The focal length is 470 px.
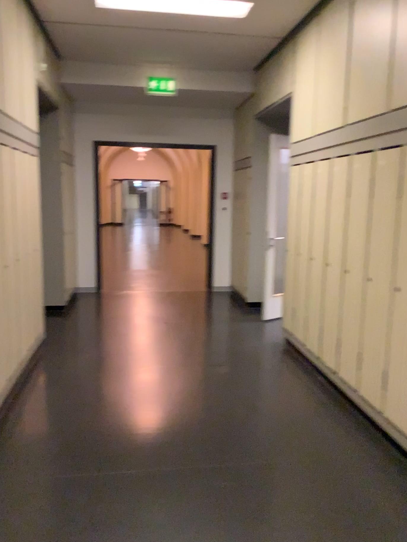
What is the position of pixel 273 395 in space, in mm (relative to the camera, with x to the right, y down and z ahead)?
(517, 925, 3523)

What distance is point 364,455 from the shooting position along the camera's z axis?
8.94 ft

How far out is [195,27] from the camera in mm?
4064

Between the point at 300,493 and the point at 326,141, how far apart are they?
2.43 m

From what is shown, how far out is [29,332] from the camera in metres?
3.61

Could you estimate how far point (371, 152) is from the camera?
305 cm

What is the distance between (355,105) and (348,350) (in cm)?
165

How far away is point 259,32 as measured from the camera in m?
4.18

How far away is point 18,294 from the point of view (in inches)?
137

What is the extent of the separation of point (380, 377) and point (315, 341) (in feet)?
3.10

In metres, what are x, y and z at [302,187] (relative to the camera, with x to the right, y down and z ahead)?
(0.82, -0.69, 3.94)

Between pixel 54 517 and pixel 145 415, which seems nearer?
pixel 54 517

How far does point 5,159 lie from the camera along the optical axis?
10.4 ft

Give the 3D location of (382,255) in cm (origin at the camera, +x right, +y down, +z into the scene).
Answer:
(107, -10, 282)

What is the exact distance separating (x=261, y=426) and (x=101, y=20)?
344cm

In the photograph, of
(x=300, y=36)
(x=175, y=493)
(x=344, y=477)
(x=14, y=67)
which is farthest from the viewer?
(x=300, y=36)

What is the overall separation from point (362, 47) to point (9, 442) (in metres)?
3.31

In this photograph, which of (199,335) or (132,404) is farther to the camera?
(199,335)

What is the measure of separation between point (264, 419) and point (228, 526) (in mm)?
1068

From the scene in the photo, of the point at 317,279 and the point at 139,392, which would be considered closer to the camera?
the point at 139,392

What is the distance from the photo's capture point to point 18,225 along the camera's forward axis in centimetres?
327

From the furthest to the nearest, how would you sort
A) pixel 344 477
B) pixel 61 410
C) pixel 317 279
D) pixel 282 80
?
pixel 282 80, pixel 317 279, pixel 61 410, pixel 344 477

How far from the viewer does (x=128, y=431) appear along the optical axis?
293cm
